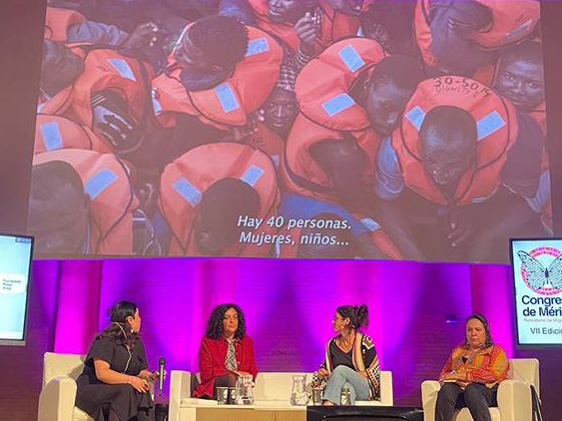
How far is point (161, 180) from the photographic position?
566cm

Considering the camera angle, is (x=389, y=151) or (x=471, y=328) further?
(x=389, y=151)

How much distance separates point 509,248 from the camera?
17.4ft

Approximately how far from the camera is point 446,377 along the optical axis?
466cm

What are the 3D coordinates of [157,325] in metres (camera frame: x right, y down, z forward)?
(-1.03, 0.96, 6.50)

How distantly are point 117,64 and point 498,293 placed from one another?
11.6 feet

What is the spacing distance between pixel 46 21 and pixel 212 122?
4.89 ft

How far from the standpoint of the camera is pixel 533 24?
5.85 meters

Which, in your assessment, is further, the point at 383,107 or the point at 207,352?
the point at 383,107

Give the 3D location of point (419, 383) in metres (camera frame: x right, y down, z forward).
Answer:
(1.13, 1.41, 6.35)

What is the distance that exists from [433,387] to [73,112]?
10.5ft

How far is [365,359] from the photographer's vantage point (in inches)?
190

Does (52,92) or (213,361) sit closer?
(213,361)

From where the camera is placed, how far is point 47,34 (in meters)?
5.89

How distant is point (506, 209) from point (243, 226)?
1890mm

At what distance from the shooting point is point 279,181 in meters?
5.66

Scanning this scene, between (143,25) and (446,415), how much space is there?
3528 millimetres

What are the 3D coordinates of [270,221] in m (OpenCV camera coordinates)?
(-0.08, 0.08, 5.59)

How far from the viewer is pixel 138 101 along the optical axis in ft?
18.9

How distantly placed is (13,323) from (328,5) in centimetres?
323

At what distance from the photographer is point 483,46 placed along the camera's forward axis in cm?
582
